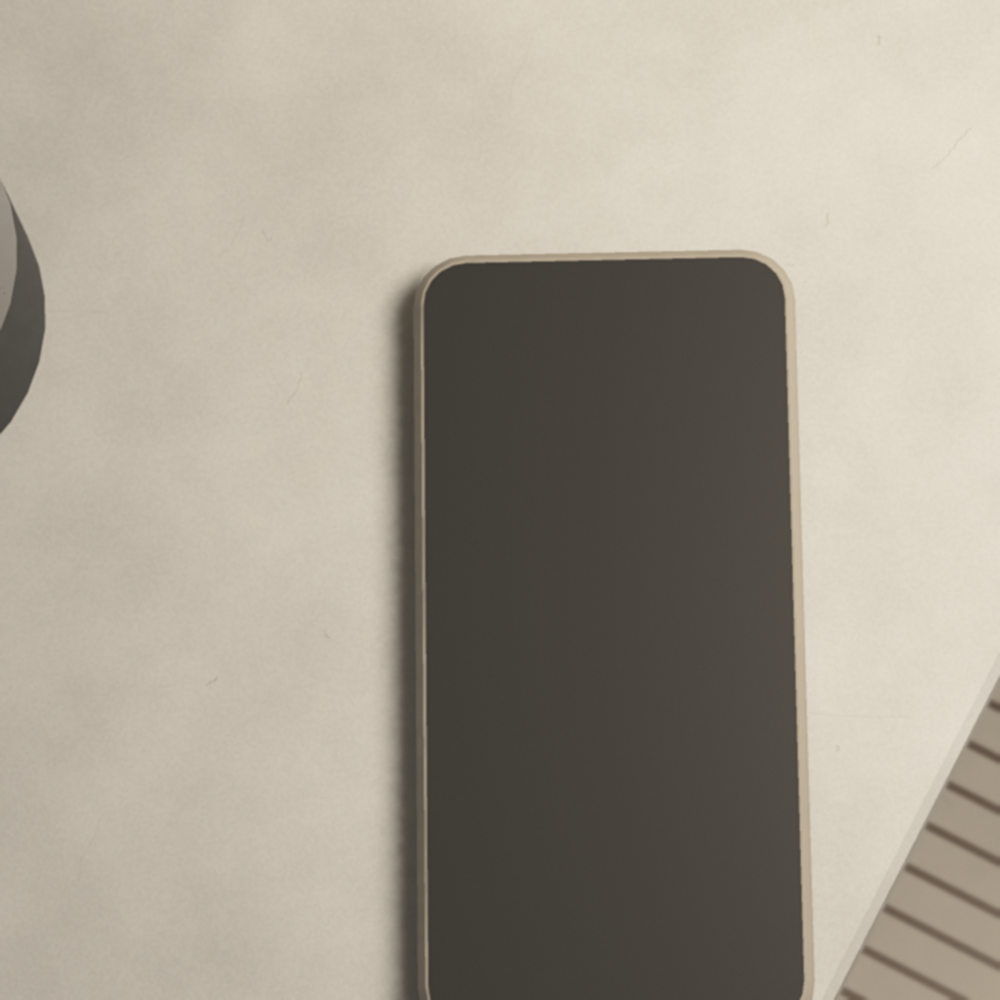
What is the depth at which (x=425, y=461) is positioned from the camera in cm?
83.4

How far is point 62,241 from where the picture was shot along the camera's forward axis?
33.70 inches

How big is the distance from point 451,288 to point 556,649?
7.5cm

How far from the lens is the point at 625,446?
2.734 ft

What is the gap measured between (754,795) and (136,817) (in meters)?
0.118

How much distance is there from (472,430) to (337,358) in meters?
0.033

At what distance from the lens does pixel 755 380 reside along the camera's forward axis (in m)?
0.835

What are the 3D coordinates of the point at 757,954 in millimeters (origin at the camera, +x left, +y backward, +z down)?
(-48, -808, 85)

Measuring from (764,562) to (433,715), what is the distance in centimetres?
7.0

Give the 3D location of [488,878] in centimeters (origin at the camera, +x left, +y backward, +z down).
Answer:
(0.2, -81.4, 7.1)

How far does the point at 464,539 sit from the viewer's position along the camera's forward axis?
830mm

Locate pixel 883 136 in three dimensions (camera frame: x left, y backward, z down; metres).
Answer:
(-0.076, -0.855, -0.072)

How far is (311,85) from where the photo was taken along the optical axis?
2.828 ft

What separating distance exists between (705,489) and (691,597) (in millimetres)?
21

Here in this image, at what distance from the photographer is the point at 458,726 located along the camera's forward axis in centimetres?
82.1

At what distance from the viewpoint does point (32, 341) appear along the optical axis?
0.840 m

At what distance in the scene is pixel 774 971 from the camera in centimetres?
80.8

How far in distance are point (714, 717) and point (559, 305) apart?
0.087 metres
